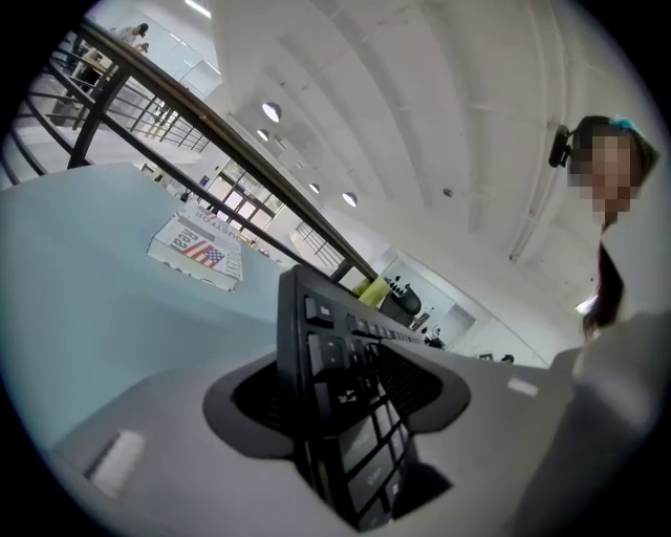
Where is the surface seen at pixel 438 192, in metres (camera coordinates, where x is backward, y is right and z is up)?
(-3.071, 2.316, 1.687)

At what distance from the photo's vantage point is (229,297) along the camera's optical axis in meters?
0.25

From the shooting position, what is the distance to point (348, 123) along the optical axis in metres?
3.00

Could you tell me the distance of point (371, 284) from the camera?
3.898 feet

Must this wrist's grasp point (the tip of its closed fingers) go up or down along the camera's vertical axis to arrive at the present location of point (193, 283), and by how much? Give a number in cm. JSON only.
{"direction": "up", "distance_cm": 2.4}

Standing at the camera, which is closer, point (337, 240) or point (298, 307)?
point (298, 307)

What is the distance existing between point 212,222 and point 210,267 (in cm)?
18.4

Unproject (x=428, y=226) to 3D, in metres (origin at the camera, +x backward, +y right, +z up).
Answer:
(-3.937, 2.494, 1.101)

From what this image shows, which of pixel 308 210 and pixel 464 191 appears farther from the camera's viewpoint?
pixel 464 191

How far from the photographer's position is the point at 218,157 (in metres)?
4.28

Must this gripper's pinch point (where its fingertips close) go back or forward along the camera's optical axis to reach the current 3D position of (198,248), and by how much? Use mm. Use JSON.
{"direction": "forward", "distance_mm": 116}

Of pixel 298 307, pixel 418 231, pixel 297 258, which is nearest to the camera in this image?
pixel 298 307

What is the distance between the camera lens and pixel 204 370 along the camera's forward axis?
0.13 metres

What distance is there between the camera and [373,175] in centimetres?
418.7

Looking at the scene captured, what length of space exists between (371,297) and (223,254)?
1111 mm

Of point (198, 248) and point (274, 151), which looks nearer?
point (198, 248)

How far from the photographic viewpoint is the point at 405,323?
1.35 metres

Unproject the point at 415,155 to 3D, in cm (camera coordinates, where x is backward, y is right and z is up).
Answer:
(-272.0, 163.6, 231.3)

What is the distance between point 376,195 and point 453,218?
8.287 feet

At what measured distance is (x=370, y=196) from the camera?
520.8cm

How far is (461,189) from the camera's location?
2514 millimetres

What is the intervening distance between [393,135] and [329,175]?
328.7 cm

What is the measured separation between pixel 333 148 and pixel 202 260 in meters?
5.27

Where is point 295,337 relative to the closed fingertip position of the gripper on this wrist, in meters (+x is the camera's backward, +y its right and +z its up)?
(0.029, -0.031, 0.014)

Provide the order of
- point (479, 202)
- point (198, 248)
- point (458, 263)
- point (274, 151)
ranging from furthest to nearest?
1. point (274, 151)
2. point (458, 263)
3. point (479, 202)
4. point (198, 248)

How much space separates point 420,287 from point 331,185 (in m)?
5.13

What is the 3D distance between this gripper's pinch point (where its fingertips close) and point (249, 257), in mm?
433
